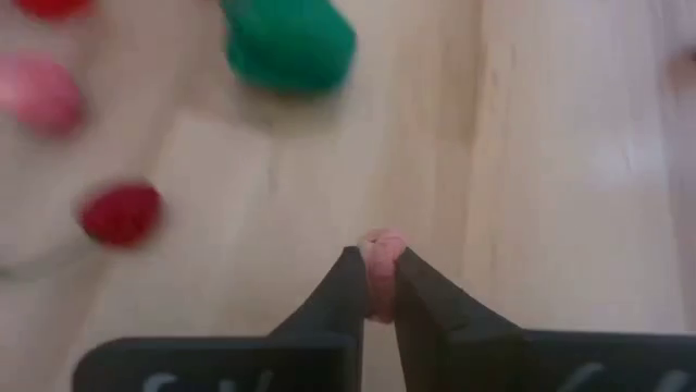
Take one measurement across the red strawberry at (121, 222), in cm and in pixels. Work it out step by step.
Physical span: about 2.2 cm
Edges: (121, 183), (121, 246)
Span in the image = 246 - 183 = 63 px
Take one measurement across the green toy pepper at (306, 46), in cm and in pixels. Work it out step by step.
Physical span: about 5.1 cm
Edges: (227, 46), (355, 46)
Span in the image = 355 - 227 = 128 px
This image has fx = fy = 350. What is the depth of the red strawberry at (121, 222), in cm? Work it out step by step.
Distance = focal length * physical span / span in the image = 350 * 2.2 / 63 = 12.2 cm
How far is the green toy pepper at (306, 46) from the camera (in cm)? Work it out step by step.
Distance = focal length * physical span / span in the image = 350 * 5.1 / 128 = 13.9 cm
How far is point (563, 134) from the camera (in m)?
0.18
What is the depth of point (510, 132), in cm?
18.0
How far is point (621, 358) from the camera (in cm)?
3.5
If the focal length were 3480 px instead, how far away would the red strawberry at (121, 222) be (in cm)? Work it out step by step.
Distance = focal length * physical span / span in the image = 3480 * 2.2 / 63 = 121.5 cm
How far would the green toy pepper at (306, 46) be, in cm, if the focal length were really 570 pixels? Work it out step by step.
Distance = focal length * physical span / span in the image = 570 * 5.1 / 128 = 22.7 cm
